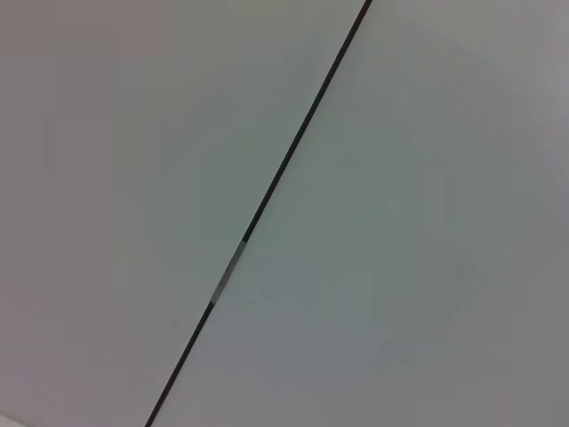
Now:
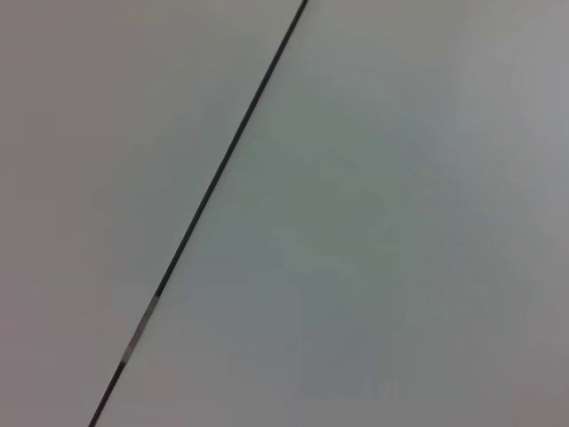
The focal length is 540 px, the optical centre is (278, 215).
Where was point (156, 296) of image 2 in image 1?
[244, 242]
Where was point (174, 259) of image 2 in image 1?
[261, 205]
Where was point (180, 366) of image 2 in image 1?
[265, 311]
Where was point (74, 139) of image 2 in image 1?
[168, 84]
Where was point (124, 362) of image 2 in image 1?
[212, 303]
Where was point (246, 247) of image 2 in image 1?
[333, 196]
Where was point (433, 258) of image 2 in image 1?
[533, 214]
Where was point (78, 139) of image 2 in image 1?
[172, 84]
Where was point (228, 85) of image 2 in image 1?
[319, 29]
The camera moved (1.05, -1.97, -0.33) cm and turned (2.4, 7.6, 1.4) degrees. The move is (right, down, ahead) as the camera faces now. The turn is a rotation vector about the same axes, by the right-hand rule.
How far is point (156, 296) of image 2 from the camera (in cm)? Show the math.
In image 1: (244, 242)
Lens distortion: small
Corrected for the turn = (244, 242) rotated by (-2.4, -7.6, -1.4) degrees = (172, 267)
Parallax in y = 267 - 296 = -29 px
Pixels from centre = 267 - 215 = 52 px
Depth = (focal length · move down - pixels from centre · move ahead) / parallax = (540 · (-1.97) - 52 · (-0.33)) / (-29) = (-1063.8 - (-17.16)) / (-29) = -1046.64 / (-29) = 36.1 cm
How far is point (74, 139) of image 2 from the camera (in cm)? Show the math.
In image 1: (168, 84)
Lens distortion: small
Corrected for the turn = (168, 84) rotated by (-2.4, -7.6, -1.4) degrees = (89, 107)
Parallax in y = 107 - 139 = -32 px
Pixels from centre = 107 - 215 = -108 px
Depth = (focal length · move down - pixels from centre · move ahead) / parallax = (540 · (-1.97) - (-108) · (-0.33)) / (-32) = (-1063.8 - 35.64) / (-32) = -1099.44 / (-32) = 34.4 cm
